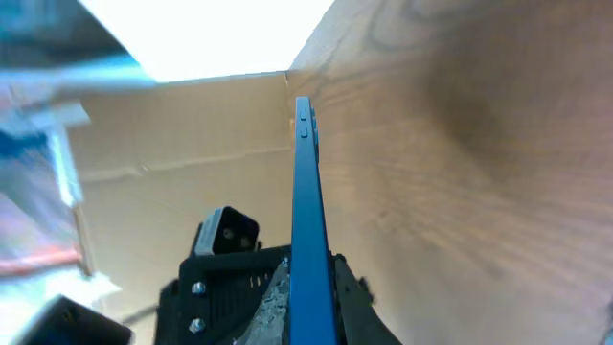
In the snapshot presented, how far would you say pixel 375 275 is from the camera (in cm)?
49.1

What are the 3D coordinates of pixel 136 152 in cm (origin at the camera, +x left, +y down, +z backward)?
(43.5, -4.7, -80.5)

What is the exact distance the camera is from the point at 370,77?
1.332 feet

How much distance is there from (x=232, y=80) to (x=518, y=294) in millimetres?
790

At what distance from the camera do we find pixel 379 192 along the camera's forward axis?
0.432m

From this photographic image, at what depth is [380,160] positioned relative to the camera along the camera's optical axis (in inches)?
16.29

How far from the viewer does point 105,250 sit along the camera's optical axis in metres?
0.812

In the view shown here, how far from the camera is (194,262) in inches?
7.20

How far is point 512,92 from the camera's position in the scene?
0.690ft

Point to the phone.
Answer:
(306, 192)

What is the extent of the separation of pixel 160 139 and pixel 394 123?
2.169 feet

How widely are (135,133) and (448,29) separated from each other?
0.779 m

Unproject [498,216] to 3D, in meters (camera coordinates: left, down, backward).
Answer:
(-0.151, 0.035, -0.239)

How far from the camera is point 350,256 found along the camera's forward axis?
0.601 meters

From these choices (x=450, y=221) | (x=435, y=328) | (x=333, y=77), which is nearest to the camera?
(x=450, y=221)

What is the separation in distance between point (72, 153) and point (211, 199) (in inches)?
14.16

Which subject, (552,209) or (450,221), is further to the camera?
(450,221)

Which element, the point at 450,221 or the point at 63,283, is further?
the point at 63,283
